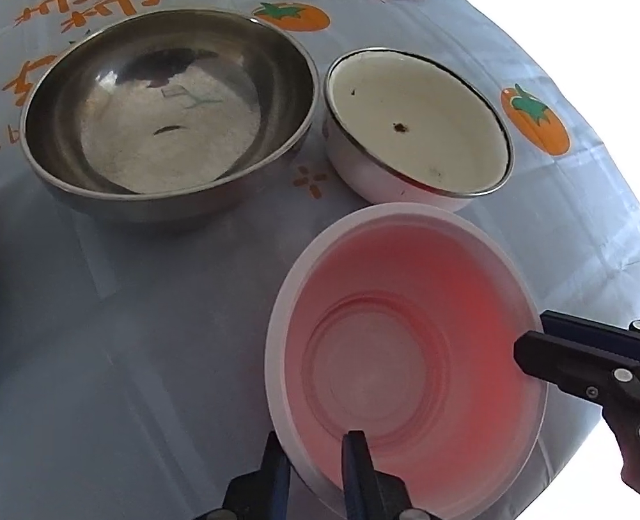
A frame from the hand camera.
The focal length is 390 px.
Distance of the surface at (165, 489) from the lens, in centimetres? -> The camera is 13.2 centimetres from the surface at (165, 489).
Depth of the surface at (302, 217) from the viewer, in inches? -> Approximately 7.8 inches.
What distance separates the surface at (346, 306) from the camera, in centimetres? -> Around 17.4 centimetres.
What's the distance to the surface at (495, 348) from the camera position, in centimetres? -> I'd estimate 15.4 centimetres.
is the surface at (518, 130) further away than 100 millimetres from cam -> yep
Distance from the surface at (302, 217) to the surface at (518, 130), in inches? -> 8.5 inches
